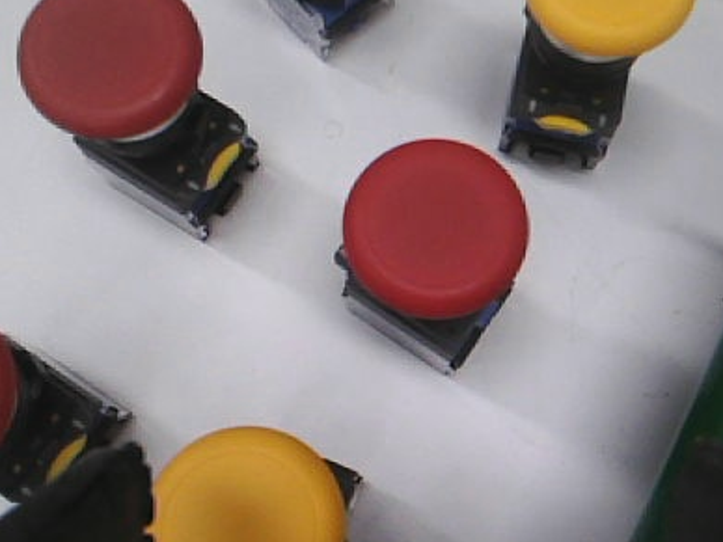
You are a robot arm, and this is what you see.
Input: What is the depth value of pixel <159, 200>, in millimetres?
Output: About 241mm from the camera.
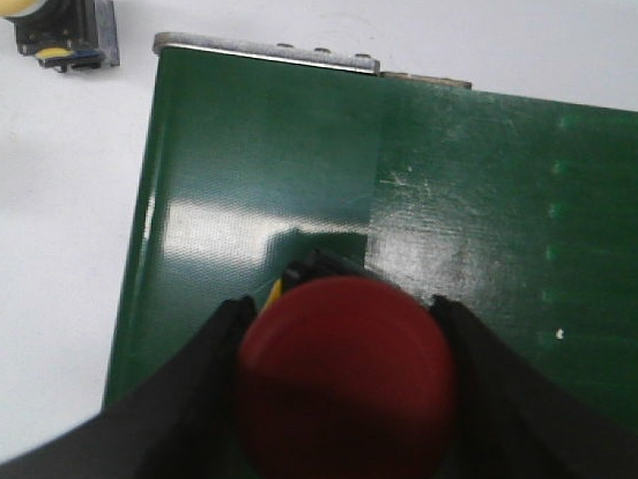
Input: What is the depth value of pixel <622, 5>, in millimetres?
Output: About 262mm from the camera.
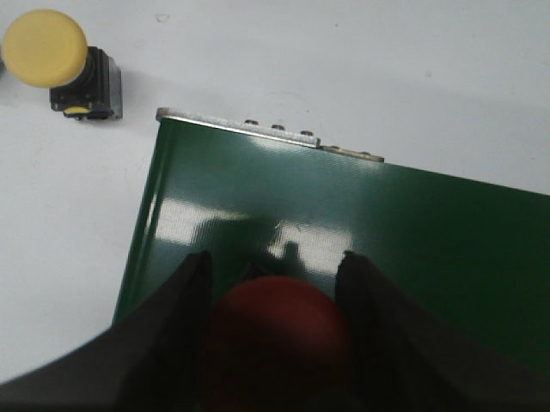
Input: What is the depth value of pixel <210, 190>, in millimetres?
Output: About 198mm from the camera.
